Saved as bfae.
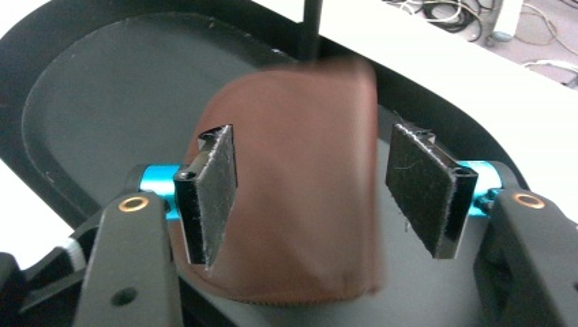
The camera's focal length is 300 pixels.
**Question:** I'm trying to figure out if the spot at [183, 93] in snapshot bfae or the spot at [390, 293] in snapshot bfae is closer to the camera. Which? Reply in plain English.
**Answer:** Closer: the spot at [390, 293] in snapshot bfae

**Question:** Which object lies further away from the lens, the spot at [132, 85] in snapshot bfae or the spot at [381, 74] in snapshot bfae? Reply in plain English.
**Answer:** The spot at [132, 85] in snapshot bfae is the more distant one.

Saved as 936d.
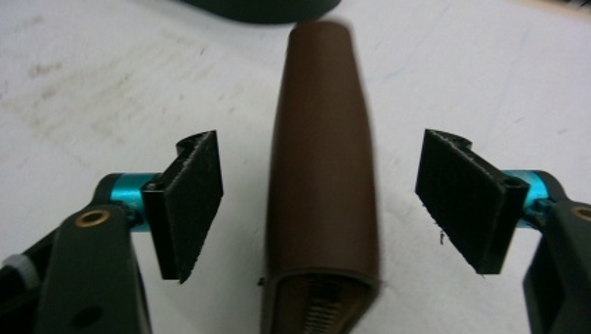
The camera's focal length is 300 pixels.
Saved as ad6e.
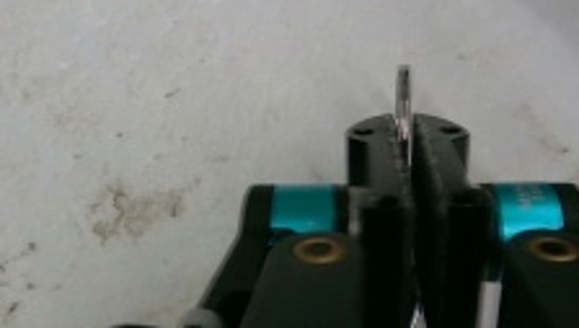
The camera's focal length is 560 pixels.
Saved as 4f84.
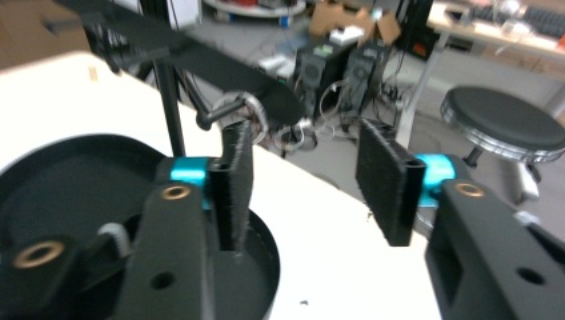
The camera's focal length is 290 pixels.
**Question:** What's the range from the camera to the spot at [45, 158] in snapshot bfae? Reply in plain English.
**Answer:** Roughly 16.1 centimetres from the viewpoint.

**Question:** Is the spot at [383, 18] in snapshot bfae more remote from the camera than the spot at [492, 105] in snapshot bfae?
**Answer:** Yes

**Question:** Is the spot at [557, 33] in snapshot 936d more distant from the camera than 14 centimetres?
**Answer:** Yes

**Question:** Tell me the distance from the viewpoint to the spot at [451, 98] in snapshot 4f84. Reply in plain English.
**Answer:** It's 82.1 centimetres away.

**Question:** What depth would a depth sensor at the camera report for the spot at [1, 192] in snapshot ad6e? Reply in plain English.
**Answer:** 13.8 centimetres.

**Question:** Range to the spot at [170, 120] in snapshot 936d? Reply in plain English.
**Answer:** Roughly 19.3 centimetres.

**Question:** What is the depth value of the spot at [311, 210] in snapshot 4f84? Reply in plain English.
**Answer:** It's roughly 32.7 centimetres from the lens.

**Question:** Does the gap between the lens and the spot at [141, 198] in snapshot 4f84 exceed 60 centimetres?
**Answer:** No

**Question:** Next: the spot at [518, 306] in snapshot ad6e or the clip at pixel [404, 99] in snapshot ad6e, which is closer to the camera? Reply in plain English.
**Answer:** The spot at [518, 306] in snapshot ad6e sits closer.

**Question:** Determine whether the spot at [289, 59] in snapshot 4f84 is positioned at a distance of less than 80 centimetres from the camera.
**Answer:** No

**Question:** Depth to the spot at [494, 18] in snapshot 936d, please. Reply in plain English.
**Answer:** Looks like 27.4 centimetres.

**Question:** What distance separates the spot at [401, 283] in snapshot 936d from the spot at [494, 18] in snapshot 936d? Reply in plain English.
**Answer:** The distance is about 26.8 centimetres.

